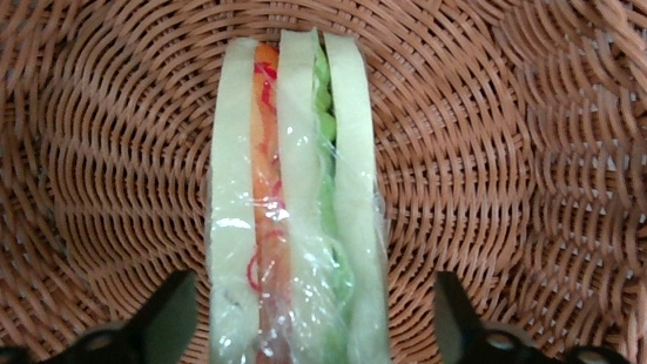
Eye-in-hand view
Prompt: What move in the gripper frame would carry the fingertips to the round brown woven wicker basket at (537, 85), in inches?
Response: 3.2 inches right; 2.8 inches up; 0.7 inches forward.

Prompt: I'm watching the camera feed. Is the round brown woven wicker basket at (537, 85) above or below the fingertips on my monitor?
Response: Above.

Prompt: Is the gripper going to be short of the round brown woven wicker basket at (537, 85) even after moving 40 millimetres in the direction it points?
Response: No.

